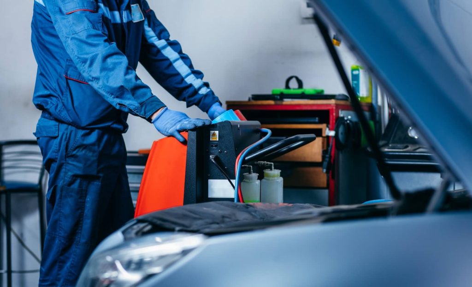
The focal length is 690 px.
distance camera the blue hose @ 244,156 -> 9.5 ft
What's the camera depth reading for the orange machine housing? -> 9.7 ft
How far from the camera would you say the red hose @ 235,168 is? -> 9.5 ft
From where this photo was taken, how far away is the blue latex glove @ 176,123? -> 9.8 ft
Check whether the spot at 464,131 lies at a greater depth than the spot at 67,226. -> no
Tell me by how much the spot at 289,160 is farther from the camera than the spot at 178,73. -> 2.0 ft
